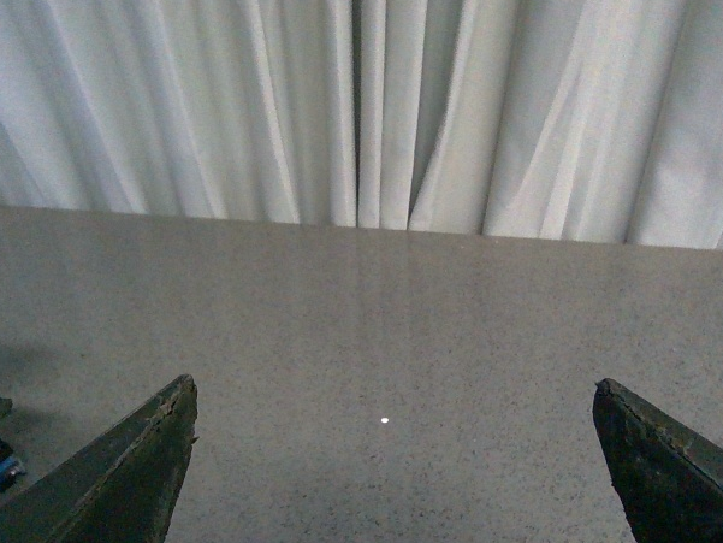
the surface at (516, 300) to the surface at (256, 365) straight line: 288 mm
shallower of the surface at (290, 352) and the surface at (572, 166): the surface at (290, 352)
distance camera to the surface at (543, 412): 391 mm
farther object (the surface at (486, 101) | the surface at (256, 365)): the surface at (486, 101)
